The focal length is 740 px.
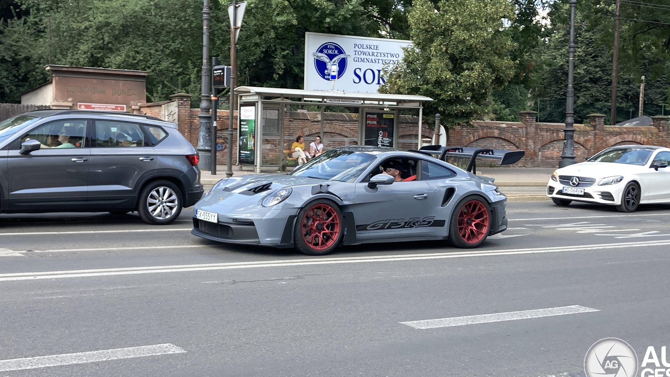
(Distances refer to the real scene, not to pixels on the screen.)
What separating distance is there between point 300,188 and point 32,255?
313 centimetres

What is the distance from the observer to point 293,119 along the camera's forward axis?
2681 cm

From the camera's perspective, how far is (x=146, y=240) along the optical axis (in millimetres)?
9859

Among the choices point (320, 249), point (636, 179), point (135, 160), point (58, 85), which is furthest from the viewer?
point (58, 85)

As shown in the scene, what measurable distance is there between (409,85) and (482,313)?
67.7 ft

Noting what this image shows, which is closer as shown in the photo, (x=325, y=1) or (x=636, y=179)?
(x=636, y=179)

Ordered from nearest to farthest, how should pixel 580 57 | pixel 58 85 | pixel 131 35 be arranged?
pixel 58 85 → pixel 131 35 → pixel 580 57

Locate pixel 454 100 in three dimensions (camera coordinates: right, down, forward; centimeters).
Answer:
(424, -313, 2633)

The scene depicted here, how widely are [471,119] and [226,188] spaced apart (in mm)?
19417

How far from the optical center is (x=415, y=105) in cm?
2528

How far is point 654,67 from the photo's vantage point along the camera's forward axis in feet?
163

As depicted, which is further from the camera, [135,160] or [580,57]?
[580,57]

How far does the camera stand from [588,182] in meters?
16.0

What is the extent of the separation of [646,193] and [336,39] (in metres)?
17.9

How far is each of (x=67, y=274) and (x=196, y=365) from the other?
10.5 ft

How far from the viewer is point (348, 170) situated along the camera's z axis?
964cm

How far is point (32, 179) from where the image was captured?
1022 centimetres

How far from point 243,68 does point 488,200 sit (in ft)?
93.4

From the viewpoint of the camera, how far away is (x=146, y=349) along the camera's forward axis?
5.12 metres

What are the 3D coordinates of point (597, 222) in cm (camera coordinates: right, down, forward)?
(500, 65, 1405)

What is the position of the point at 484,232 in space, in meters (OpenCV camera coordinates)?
(2.12, 0.63, 10.50)

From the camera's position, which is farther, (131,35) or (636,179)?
(131,35)

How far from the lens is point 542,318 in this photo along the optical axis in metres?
6.55
